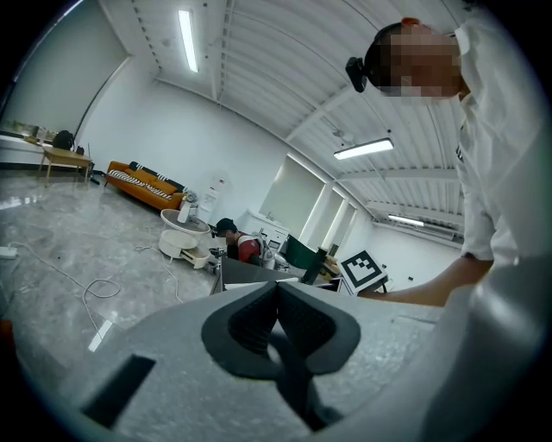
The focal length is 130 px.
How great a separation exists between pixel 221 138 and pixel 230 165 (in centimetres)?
69.7

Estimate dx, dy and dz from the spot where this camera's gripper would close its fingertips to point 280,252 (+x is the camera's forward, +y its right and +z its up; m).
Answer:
(3.289, 0.093, -0.849)

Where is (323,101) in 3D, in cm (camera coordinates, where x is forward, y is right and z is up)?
(162.0, 74.6, 190.3)

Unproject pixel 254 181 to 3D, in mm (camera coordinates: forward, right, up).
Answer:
(3152, -550, 924)

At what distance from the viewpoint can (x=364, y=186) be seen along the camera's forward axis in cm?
360.8

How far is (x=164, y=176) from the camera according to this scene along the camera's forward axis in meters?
2.37

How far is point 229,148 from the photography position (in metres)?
2.79

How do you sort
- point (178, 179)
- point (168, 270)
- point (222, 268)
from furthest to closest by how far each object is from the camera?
1. point (178, 179)
2. point (168, 270)
3. point (222, 268)

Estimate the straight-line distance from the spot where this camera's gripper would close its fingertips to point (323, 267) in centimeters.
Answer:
52.2

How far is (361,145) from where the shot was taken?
5.824ft

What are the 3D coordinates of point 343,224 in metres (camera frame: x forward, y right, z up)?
(4.594, 2.518, -0.234)

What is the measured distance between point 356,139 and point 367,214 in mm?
3881

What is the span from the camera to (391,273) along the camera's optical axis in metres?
3.88

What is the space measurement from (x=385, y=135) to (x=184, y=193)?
3875mm

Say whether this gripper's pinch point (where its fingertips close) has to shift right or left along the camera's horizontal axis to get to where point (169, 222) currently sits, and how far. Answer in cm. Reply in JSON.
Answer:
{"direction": "left", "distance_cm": 112.1}

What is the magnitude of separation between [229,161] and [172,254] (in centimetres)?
241.1

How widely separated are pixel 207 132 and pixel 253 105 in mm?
1223

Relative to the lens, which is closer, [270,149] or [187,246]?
[187,246]

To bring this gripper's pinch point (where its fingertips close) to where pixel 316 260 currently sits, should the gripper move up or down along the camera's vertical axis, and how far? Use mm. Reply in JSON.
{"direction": "down", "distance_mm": 138}

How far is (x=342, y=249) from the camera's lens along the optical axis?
4.73 m

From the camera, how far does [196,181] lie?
2.68 m

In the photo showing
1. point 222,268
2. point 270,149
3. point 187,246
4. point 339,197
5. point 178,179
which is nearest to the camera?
point 222,268

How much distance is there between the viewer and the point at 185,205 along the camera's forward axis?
49.76 inches

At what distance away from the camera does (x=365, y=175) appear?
2879 mm

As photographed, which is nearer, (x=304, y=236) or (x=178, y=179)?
(x=178, y=179)

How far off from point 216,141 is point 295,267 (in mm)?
3584

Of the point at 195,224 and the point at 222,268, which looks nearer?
the point at 222,268
